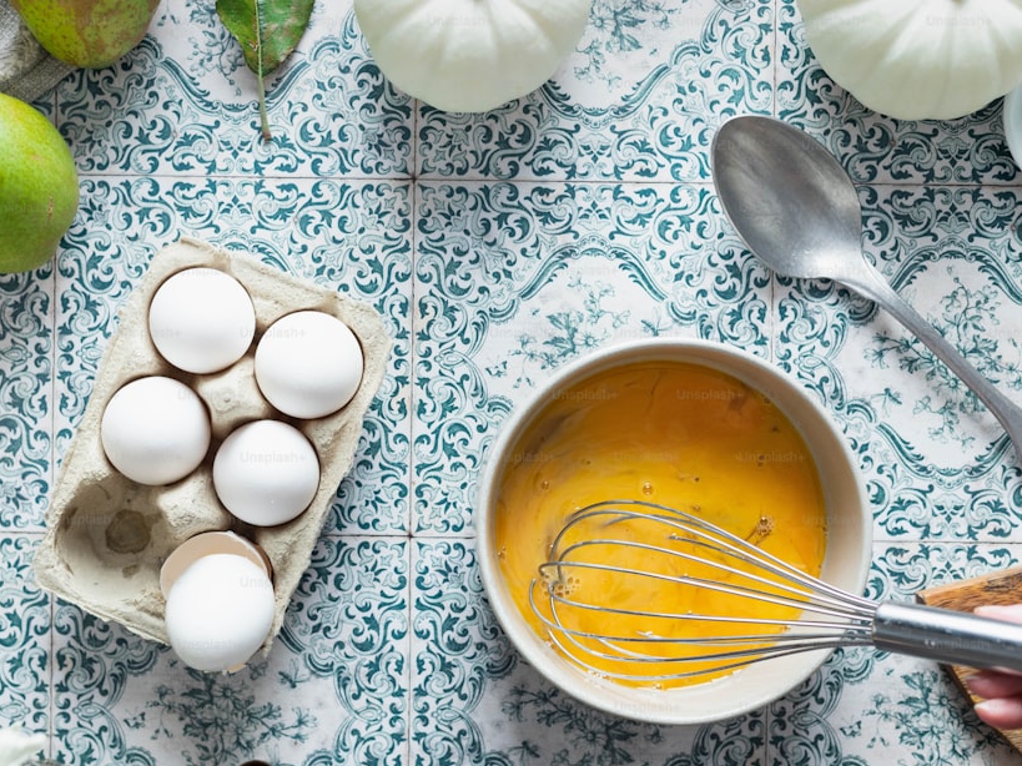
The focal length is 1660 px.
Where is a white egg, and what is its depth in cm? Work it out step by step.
Pixel: (219, 611)
Edge pixels: (191, 666), (246, 559)
Size in pixels = sqrt((246 - 191)^2 + (666 - 559)^2) = 120 px
Actual size ≈ 4.8 cm
Distance from the camera = focal length * actual size / size in pixels = 1660 * 4.8 / 120 = 66.4 cm
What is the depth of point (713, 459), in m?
0.713
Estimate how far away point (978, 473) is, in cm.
74.0
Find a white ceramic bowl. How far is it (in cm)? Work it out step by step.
Pixel: (835, 563)
Edge pixels: (573, 694), (798, 387)
Size in pixels = sqrt((798 - 573)^2 + (694 - 387)^2) = 381 px
Actual size ≈ 15.5 cm
Distance from the camera = focal length * actual size / size in pixels = 1660 * 15.5 / 381 = 67.5 cm
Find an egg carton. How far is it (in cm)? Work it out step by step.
Pixel: (157, 519)
Edge pixels: (79, 605), (318, 287)
Size in pixels = sqrt((318 - 79)^2 + (605 - 287)^2) = 398 px
Actual size ≈ 16.5 cm
Distance from the camera = focal length * actual size / size in pixels = 1660 * 16.5 / 398 = 68.8 cm
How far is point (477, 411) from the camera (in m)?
0.732
